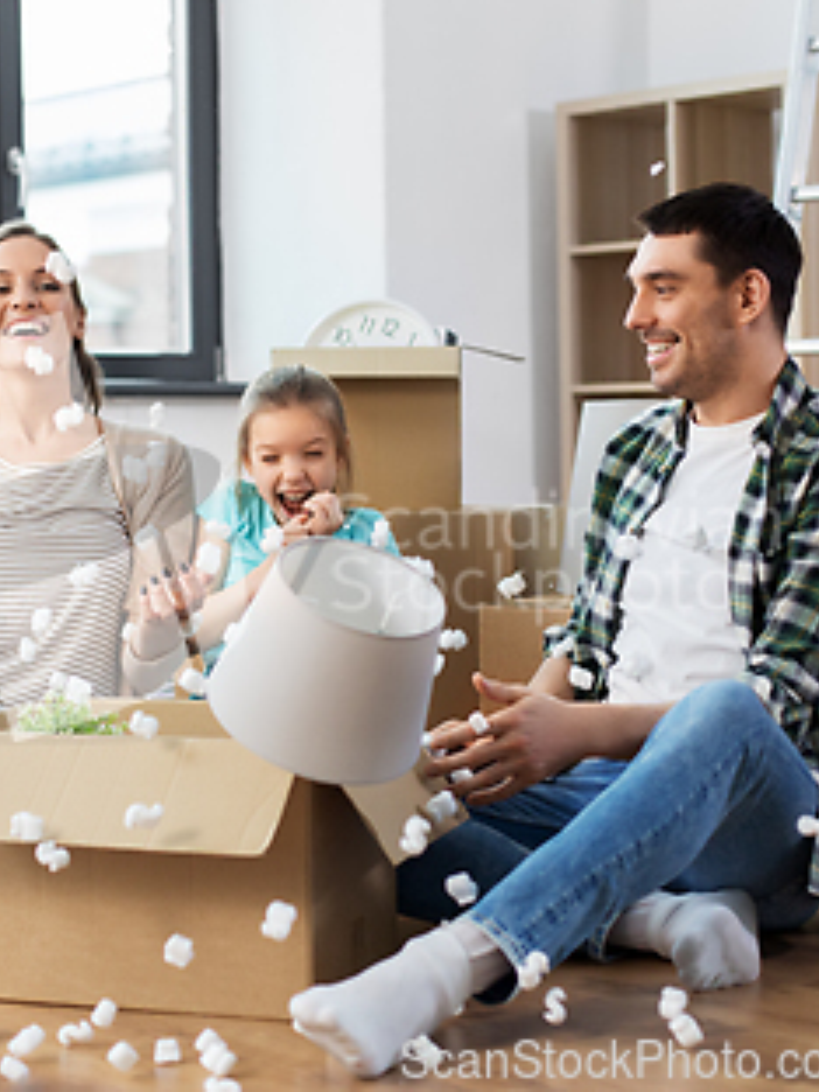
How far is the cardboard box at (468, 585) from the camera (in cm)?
314.5
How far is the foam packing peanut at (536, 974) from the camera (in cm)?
150.3
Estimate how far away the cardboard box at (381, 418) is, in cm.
311.5
